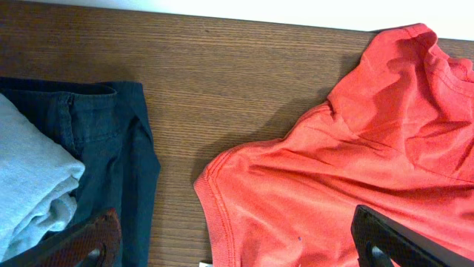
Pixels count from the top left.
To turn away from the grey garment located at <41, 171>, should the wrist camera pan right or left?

right

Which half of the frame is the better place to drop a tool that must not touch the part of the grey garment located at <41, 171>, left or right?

right

